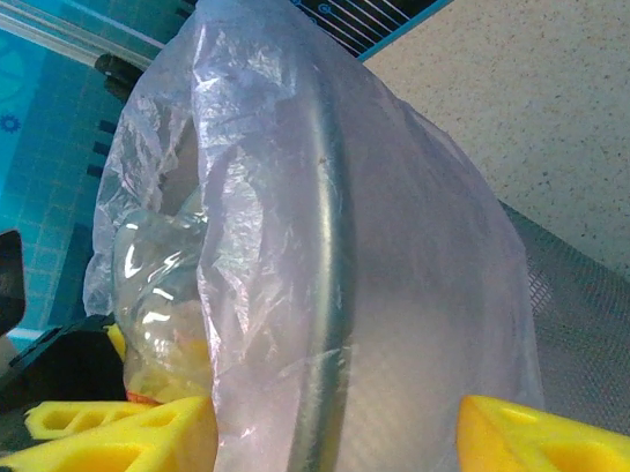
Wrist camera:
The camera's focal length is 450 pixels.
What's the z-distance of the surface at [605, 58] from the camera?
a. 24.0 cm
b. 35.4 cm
b

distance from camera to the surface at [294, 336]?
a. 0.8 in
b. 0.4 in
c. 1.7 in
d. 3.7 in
d

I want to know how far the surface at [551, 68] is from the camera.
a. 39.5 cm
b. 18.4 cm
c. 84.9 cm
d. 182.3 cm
a

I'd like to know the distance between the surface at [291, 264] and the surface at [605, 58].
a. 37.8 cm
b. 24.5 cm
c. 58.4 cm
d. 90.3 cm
a

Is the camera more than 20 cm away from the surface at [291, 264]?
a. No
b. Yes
a

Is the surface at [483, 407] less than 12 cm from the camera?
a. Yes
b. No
a

